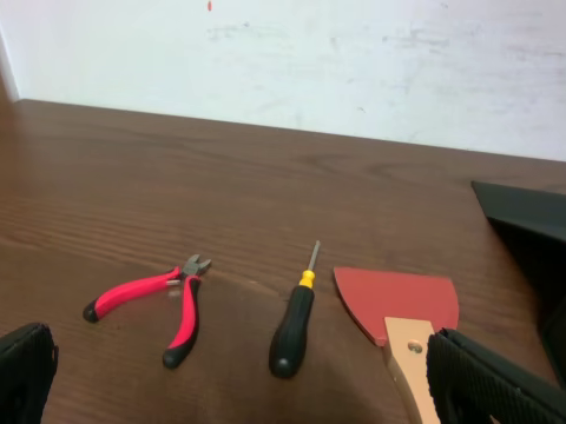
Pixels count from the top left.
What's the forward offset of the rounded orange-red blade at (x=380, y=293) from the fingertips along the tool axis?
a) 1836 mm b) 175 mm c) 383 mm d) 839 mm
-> b) 175 mm
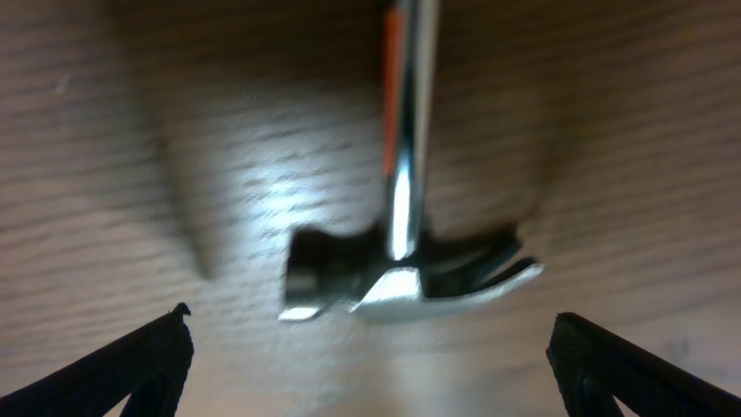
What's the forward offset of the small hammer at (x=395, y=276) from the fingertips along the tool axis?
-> 12 mm
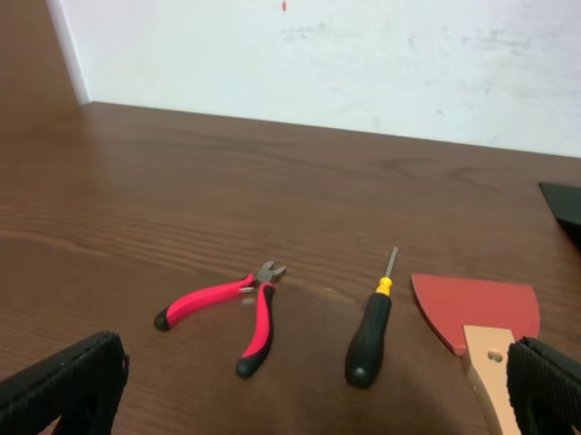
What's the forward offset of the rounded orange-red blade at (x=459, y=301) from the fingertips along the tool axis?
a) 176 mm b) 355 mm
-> a) 176 mm
